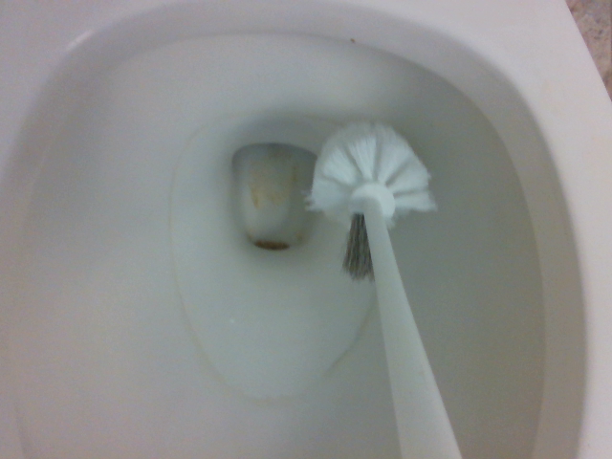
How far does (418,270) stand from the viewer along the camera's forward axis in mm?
399

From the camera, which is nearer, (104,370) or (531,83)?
(531,83)

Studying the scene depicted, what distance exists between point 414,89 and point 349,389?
0.213 m

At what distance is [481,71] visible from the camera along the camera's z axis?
0.305 metres

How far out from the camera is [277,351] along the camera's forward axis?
0.428m

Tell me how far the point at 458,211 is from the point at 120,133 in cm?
21.3

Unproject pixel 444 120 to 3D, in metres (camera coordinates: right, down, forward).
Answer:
(0.084, -0.063, 0.356)

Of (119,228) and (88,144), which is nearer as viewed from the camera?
(88,144)

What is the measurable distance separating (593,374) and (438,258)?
0.126 m

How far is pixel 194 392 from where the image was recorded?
0.397m

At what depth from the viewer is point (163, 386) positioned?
1.265ft

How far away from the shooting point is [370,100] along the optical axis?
0.383m

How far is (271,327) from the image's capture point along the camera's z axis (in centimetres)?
43.4

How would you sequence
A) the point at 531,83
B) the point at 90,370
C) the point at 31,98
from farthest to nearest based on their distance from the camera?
the point at 90,370
the point at 531,83
the point at 31,98

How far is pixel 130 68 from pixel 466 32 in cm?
17.4

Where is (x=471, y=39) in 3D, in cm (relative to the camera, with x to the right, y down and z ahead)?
(8.3, -9.3, 29.3)

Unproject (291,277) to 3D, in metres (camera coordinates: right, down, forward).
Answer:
(-0.012, 0.042, 0.451)

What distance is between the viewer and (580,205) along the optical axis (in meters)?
0.285

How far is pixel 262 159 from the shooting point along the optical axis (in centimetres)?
50.3

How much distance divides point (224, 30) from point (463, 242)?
19.2 centimetres

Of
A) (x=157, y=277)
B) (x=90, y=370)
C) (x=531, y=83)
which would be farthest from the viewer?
(x=157, y=277)

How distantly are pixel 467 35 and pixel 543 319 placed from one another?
0.152 meters
